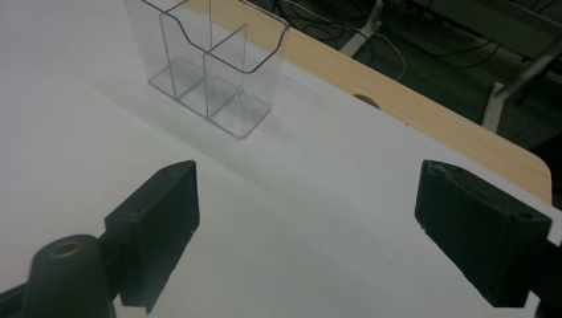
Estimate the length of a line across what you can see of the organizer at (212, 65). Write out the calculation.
Actual span ≈ 13.4 cm
Opposite edges: (146, 69), (279, 69)
Span in pixels = 279 − 146 = 133 px
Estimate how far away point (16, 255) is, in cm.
20.3
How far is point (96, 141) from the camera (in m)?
0.261
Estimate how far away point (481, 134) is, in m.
0.380
